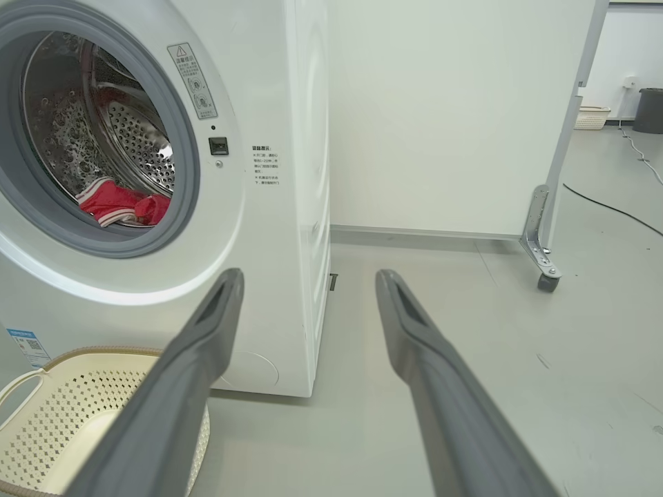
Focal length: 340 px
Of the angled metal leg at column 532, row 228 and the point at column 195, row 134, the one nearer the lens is the point at column 195, row 134.
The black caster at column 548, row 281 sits 35.4 inches from the camera.
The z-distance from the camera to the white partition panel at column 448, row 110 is 34.2 inches.
